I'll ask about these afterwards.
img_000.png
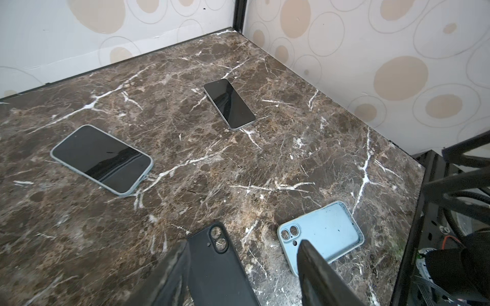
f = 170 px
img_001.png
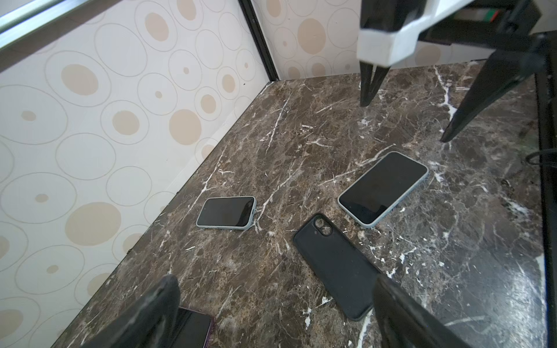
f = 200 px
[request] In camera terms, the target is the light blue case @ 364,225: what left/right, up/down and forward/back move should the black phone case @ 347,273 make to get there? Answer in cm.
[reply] Right 3.7 centimetres / up 6.2 centimetres / forward 2.3 centimetres.
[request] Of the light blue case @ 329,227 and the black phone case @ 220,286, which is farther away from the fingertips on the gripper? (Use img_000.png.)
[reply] The light blue case.
